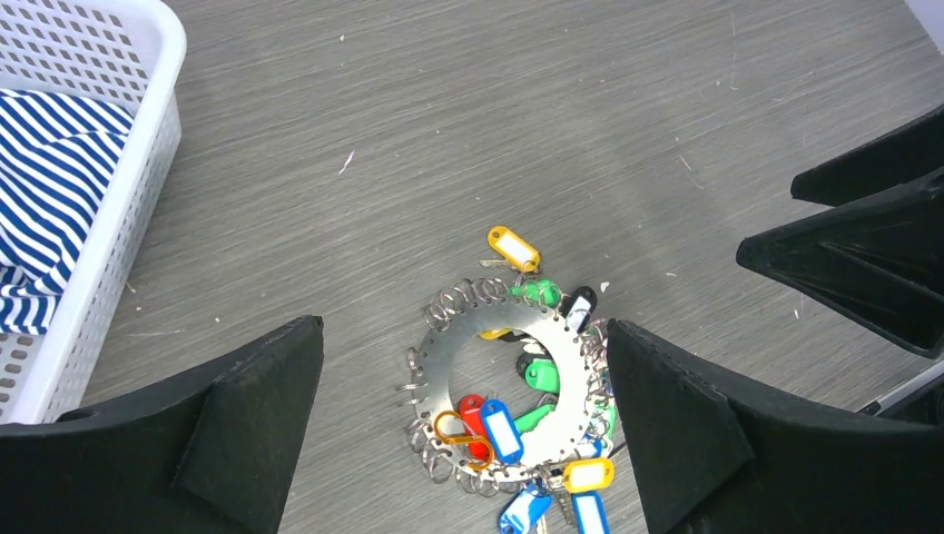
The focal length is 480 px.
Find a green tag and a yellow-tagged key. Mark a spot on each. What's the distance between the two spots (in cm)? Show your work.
Green tag: at (529, 419), depth: about 36.6 cm
Yellow-tagged key: at (588, 473), depth: about 35.0 cm
Offset in the image plane: about 5.4 cm
Depth offset = 36.6 - 35.0 = 1.6 cm
Total distance = sqrt(offset in the image plane^2 + depth offset^2) = sqrt(5.4^2 + 1.6^2) = 5.6 cm
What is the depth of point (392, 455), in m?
0.350
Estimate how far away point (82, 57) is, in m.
0.324
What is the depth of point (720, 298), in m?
0.424
